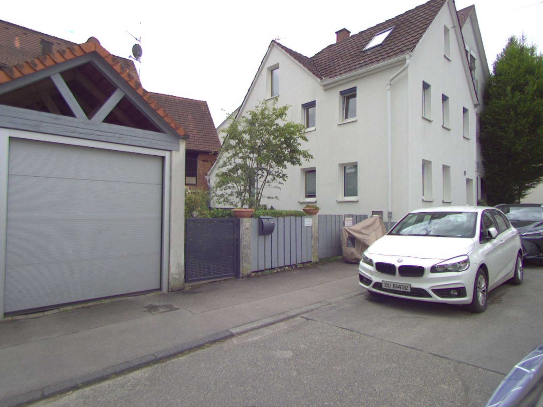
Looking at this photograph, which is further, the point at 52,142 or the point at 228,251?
the point at 228,251

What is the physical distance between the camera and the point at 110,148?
540 cm

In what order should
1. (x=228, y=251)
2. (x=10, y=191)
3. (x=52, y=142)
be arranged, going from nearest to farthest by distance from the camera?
(x=10, y=191) < (x=52, y=142) < (x=228, y=251)

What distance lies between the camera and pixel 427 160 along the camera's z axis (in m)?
10.9

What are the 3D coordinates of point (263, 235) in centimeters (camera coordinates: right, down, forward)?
(-18, 69, 765)

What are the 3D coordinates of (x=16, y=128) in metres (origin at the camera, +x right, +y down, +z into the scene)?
(-3.48, -0.99, 4.43)

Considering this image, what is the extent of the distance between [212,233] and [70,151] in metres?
2.89

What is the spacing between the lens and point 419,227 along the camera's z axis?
7342mm

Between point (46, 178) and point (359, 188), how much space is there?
8.94 meters

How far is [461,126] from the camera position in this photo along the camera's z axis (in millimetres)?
13163

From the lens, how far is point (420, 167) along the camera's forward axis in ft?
34.7

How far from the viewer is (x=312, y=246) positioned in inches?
349

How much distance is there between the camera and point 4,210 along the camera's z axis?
14.5ft

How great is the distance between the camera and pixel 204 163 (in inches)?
1175

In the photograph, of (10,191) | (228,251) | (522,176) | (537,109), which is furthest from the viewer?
(522,176)

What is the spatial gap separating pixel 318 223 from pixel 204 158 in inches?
875

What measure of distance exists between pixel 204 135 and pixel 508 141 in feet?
74.4

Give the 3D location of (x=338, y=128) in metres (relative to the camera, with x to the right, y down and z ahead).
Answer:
(2.33, -2.54, 11.89)

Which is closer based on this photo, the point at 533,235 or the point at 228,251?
the point at 228,251

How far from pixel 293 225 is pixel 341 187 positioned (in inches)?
164

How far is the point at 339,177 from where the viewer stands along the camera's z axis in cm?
1189

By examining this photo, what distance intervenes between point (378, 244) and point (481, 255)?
1475mm

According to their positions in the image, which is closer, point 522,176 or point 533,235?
point 533,235
